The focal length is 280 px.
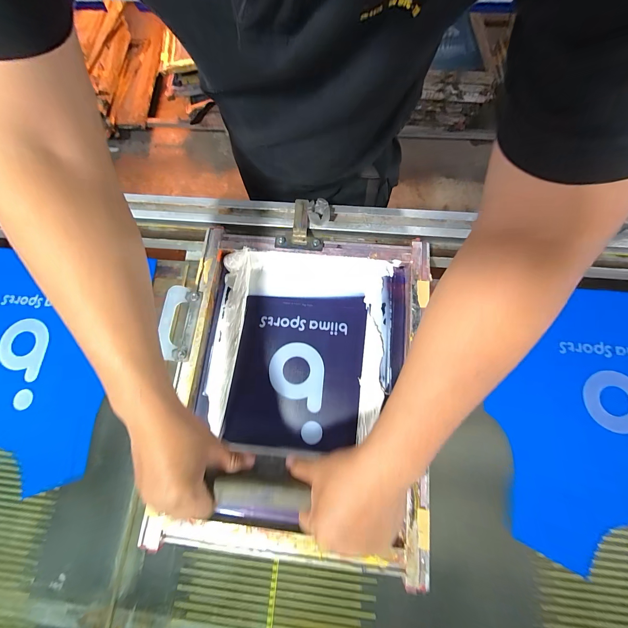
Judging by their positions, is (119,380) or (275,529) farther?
(275,529)

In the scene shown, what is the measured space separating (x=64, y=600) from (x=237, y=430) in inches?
13.19

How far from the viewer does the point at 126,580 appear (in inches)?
15.92

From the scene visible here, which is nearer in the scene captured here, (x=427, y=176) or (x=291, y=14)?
(x=291, y=14)

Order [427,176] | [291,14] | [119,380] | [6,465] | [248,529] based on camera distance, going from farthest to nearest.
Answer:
1. [427,176]
2. [6,465]
3. [248,529]
4. [119,380]
5. [291,14]

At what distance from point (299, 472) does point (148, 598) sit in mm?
325

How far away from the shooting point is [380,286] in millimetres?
489

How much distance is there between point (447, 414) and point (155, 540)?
0.437m

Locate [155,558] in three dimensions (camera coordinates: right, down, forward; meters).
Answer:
(-0.230, 0.355, 0.406)

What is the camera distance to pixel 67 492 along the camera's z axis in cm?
43.3

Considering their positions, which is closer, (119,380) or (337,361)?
(119,380)

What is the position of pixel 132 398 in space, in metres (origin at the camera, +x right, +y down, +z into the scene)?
(-0.164, 0.077, 0.253)

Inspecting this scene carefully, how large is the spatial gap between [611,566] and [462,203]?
137.8 centimetres

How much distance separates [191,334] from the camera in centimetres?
45.8

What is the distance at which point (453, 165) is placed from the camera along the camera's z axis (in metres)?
1.409

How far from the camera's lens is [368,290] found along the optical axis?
48.7 centimetres

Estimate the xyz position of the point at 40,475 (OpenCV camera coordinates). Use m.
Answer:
(-0.424, 0.250, 0.432)

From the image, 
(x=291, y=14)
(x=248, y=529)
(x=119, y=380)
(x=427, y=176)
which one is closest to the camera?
(x=291, y=14)

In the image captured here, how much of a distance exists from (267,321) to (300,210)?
204 millimetres

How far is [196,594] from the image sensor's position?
1.308 feet

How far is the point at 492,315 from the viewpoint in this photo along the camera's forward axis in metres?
0.202

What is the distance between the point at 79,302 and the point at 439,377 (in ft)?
1.000

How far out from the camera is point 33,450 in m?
0.444
